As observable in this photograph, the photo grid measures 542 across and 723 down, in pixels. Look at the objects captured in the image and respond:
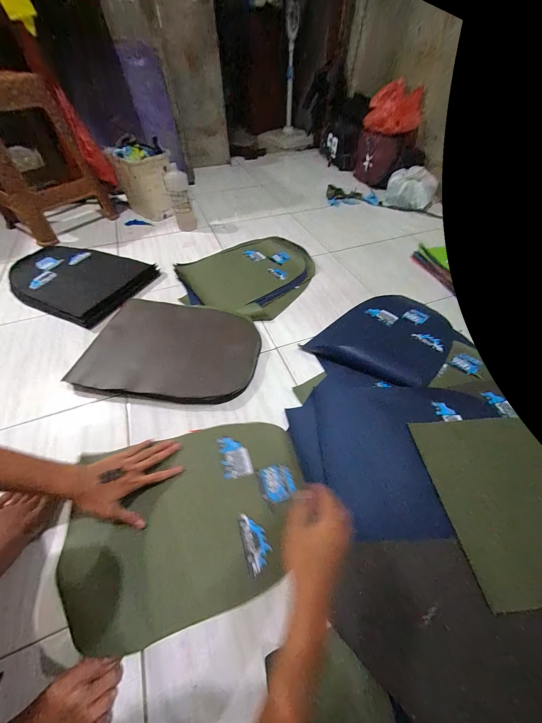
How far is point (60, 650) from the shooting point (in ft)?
1.215

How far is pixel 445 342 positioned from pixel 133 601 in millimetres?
858

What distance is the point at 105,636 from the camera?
364 millimetres

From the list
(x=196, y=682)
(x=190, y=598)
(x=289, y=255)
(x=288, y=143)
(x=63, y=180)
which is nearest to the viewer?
(x=196, y=682)

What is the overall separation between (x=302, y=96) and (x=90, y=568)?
7.994ft

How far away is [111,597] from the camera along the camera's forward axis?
1.298ft

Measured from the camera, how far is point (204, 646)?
0.371 meters

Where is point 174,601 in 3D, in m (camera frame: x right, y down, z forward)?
(-0.147, 0.366, 0.401)

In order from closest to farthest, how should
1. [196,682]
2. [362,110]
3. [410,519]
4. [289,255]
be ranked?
[196,682] → [410,519] → [289,255] → [362,110]

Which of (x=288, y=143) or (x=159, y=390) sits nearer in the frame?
(x=159, y=390)

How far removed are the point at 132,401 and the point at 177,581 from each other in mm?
367

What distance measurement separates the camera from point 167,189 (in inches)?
42.07

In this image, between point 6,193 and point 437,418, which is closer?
point 437,418

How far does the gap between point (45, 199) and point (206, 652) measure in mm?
1534

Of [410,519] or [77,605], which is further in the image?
[410,519]

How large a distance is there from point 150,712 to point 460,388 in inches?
30.34

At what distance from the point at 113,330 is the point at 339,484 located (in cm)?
67.7

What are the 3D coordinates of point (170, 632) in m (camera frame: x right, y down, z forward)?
(-0.145, 0.387, 0.377)

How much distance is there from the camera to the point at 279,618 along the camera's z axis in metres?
0.378

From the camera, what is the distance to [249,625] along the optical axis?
1.244 feet

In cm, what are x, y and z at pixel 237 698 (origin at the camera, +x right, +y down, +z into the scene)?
(-4.3, 43.0, 33.6)

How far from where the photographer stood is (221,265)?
969 millimetres

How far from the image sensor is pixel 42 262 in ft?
3.011
